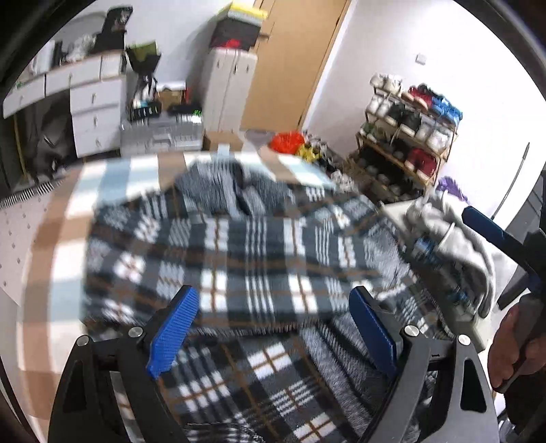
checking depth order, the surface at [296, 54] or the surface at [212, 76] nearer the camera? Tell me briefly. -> The surface at [212, 76] is nearer.
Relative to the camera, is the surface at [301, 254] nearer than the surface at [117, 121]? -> yep
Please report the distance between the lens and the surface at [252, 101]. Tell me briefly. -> I'd estimate 5.8 feet.
